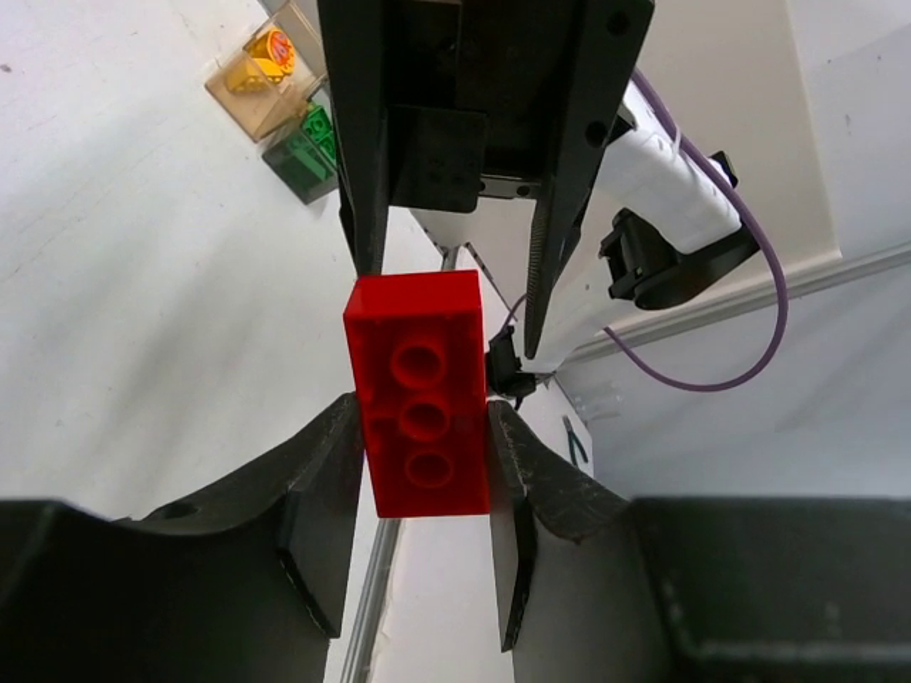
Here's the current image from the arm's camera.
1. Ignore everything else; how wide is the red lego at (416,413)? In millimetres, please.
31 mm
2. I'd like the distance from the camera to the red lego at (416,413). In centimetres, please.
14.1 cm
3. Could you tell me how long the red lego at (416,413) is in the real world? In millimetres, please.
66 mm
